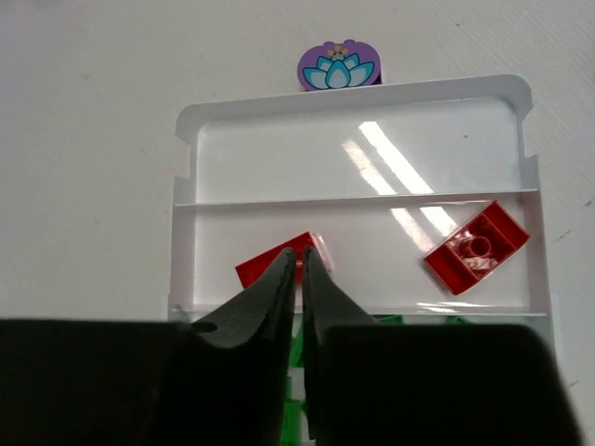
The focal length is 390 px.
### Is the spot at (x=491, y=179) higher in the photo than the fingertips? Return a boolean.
True.

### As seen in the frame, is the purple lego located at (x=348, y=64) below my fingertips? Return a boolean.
False.

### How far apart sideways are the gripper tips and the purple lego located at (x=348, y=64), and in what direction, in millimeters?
Right by 29mm.

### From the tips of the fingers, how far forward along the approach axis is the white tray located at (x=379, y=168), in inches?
5.5in.

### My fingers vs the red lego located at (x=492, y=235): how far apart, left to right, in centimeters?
Right by 11.7cm.

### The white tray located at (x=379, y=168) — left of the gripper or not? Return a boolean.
False

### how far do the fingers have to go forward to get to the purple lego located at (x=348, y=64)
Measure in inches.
7.4in.

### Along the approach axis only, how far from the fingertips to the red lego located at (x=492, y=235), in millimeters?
63mm.

